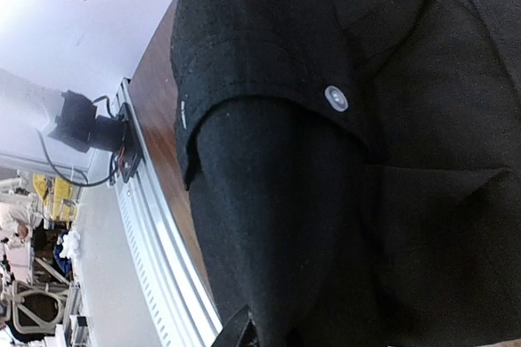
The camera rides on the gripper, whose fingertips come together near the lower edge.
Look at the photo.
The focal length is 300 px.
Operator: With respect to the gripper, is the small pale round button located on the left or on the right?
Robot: It's right for the small pale round button.
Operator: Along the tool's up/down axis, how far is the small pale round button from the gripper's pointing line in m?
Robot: 0.068 m up relative to the gripper axis.
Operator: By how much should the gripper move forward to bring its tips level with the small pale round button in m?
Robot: 0.056 m more.
